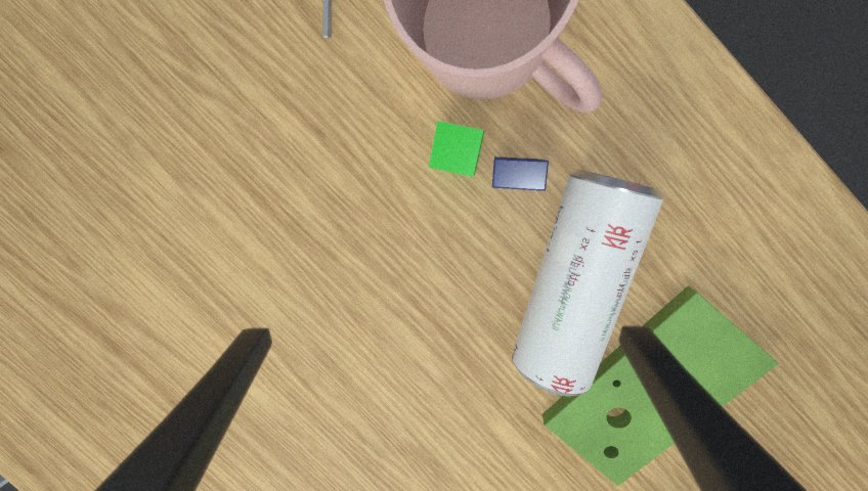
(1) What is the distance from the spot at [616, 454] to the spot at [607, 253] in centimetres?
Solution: 17
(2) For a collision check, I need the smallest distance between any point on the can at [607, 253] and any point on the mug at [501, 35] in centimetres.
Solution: 3
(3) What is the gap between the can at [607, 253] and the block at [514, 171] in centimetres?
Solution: 1
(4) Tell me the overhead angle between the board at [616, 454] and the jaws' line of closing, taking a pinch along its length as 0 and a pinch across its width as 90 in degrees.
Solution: 50
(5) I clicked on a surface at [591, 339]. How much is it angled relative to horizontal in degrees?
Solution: 20
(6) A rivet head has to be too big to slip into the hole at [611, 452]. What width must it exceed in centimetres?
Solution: 1
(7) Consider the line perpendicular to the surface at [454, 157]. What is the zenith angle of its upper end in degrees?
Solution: 0
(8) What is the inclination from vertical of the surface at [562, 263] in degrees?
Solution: 44
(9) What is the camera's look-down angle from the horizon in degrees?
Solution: 74
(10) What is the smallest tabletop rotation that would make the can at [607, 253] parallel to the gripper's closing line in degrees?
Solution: 76
